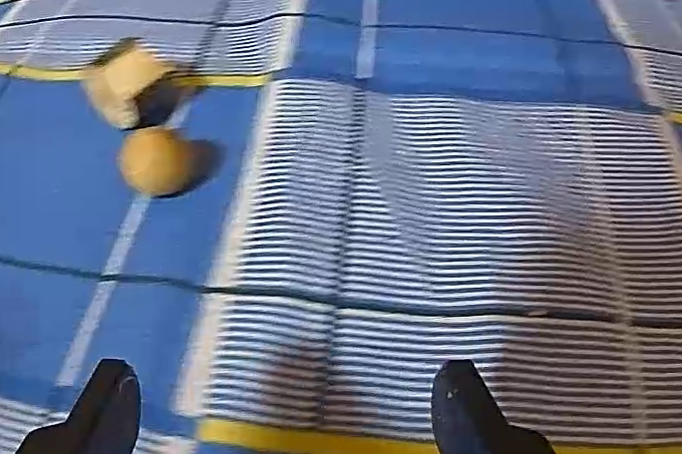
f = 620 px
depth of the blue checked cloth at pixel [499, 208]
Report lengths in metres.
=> 0.207m
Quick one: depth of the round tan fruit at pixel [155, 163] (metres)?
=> 0.213m
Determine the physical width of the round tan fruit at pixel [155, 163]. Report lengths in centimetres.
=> 2.8cm
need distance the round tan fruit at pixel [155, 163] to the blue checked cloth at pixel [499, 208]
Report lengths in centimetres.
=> 12.2cm
